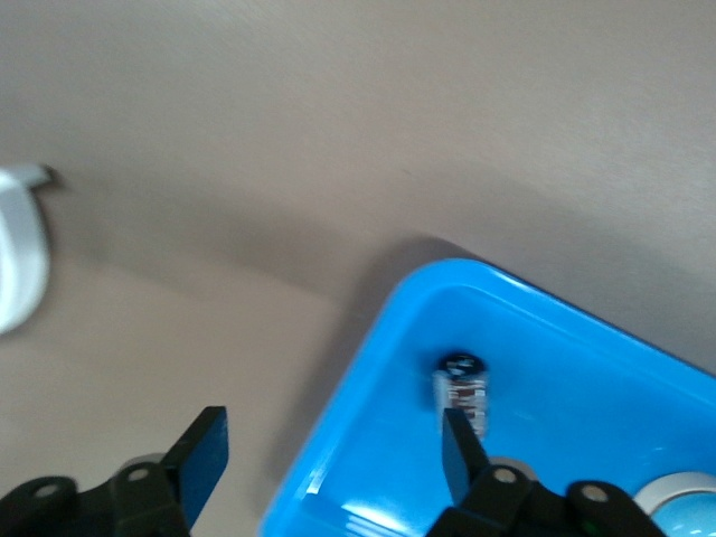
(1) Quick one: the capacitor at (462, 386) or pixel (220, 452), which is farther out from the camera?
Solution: capacitor at (462, 386)
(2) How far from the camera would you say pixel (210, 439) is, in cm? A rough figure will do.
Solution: 14
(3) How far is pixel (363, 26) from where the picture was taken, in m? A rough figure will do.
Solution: 0.21
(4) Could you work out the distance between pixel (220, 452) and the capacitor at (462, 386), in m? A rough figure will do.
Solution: 0.14
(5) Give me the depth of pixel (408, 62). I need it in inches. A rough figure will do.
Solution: 8
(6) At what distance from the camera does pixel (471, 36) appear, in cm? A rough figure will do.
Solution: 21
